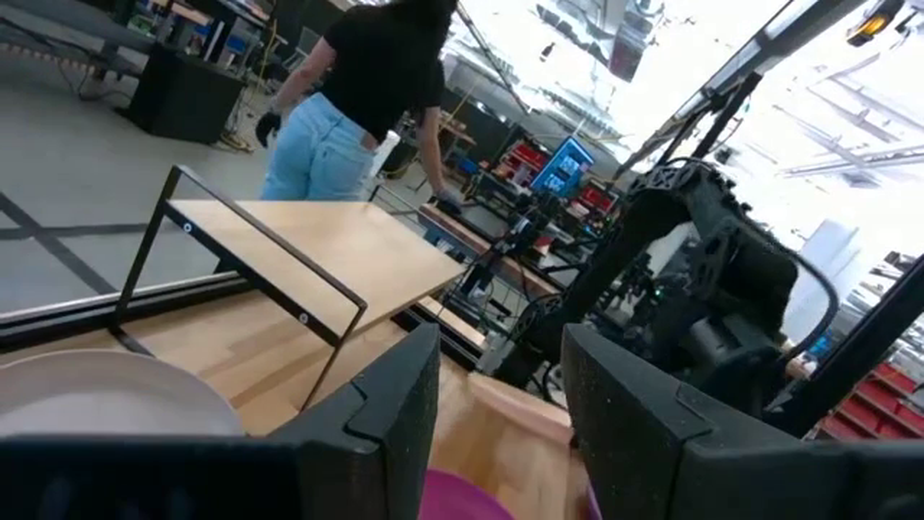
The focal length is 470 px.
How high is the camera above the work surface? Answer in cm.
33.8 cm
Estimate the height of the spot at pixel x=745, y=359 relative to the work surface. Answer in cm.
29.8 cm
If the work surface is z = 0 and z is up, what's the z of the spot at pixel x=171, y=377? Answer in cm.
1.6 cm
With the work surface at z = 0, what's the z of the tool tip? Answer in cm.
29.9 cm
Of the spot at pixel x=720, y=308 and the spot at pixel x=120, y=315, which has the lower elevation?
The spot at pixel x=120, y=315
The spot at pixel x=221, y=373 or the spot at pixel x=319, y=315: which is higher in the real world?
The spot at pixel x=319, y=315
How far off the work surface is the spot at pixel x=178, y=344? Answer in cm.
0.0 cm
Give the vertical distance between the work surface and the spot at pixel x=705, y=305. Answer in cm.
31.2 cm
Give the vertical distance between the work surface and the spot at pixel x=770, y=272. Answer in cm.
36.5 cm
